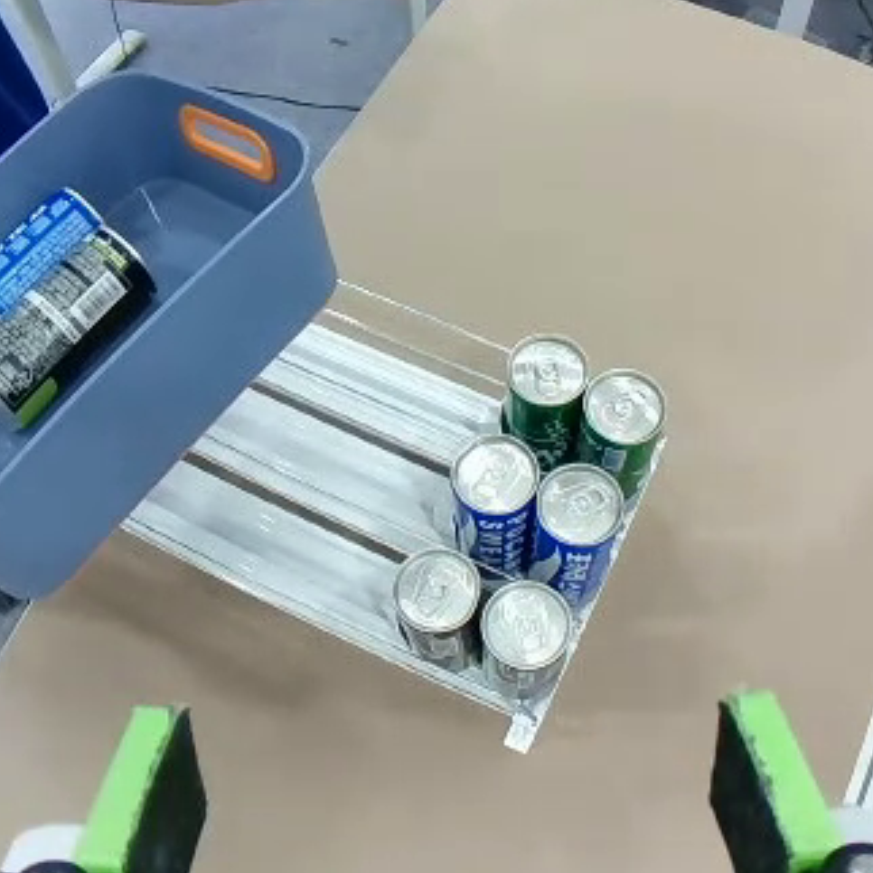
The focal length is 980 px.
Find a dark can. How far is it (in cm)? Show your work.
Position in the image: (549, 367)
Edges: (508, 401), (581, 407)
Size in the image = √((581 − 508)² + (407 − 401)²) = 73 px
Actual size ≈ 4.5 cm
Depth = focal length × actual size ÷ size in the image = 980 × 4.5 ÷ 73 = 60.4 cm
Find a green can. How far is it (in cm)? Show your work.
Position in the image: (622, 405)
Edges: (580, 430), (658, 439)
Size in the image = √((658 − 580)² + (439 − 430)²) = 79 px
Actual size ≈ 4.8 cm
Depth = focal length × actual size ÷ size in the image = 980 × 4.8 ÷ 79 = 59.5 cm
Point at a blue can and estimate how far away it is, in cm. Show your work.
Position in the image: (494, 475)
Edges: (456, 505), (532, 505)
Size in the image = 532 − 456 = 76 px
Actual size ≈ 4.4 cm
Depth = focal length × actual size ÷ size in the image = 980 × 4.4 ÷ 76 = 56.7 cm
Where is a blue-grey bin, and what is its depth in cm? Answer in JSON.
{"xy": [193, 174], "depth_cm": 58.6}
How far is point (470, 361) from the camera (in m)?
0.769
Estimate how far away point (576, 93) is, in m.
0.905
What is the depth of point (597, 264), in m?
0.812
